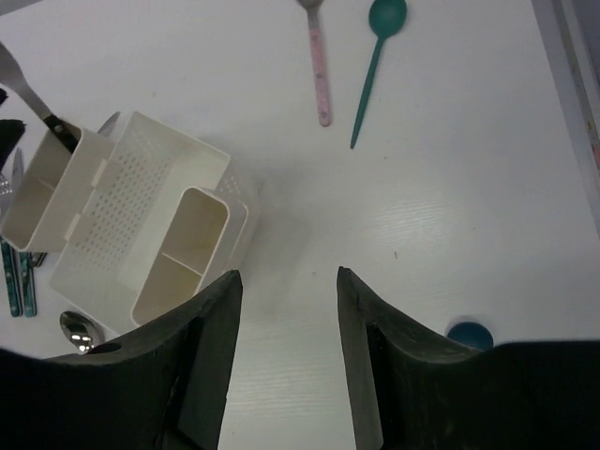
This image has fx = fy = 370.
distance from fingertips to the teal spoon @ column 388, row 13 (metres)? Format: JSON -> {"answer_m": 0.370}
